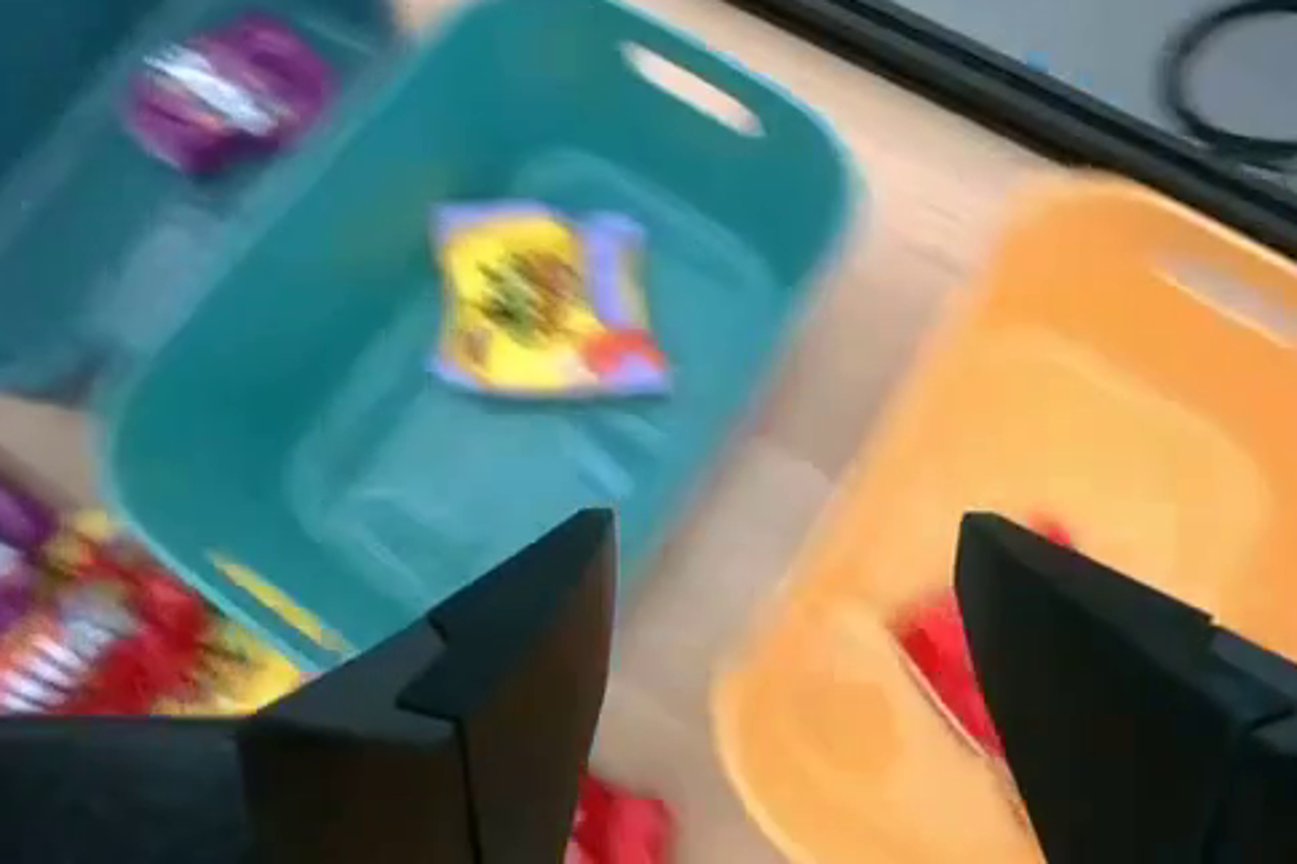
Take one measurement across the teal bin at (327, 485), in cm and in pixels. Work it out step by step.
True span: about 20.9 cm
Edge pixels: (273, 639), (685, 39)
Apparent span = sqrt((685 - 273)^2 + (639 - 39)^2) = 728 px
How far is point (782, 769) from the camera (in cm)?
25.0
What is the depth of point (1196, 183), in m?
0.322
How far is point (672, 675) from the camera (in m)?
0.285
